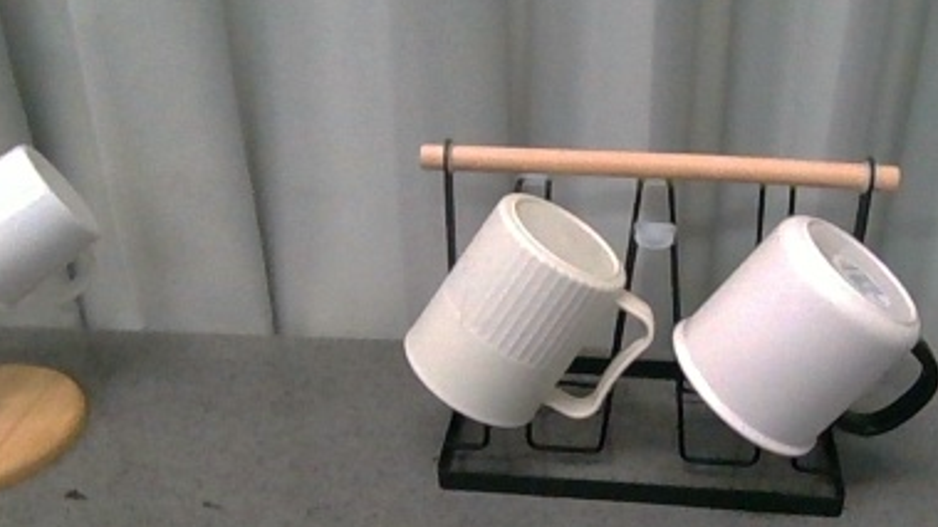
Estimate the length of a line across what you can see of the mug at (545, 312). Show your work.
True span ≈ 11.7 cm
Opposite edges: (469, 418), (601, 235)
Span in the image = √((601 - 469)² + (418 - 235)²) = 226 px
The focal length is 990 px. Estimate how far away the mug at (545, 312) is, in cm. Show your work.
Distance = focal length × true span / span in the image = 990 × 11.7 / 226 = 51.3 cm
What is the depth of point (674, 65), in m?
0.604
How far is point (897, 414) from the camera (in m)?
0.511
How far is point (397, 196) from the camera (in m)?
0.647
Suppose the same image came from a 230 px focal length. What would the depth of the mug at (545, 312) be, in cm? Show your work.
Distance = focal length × true span / span in the image = 230 × 11.7 / 226 = 11.9 cm
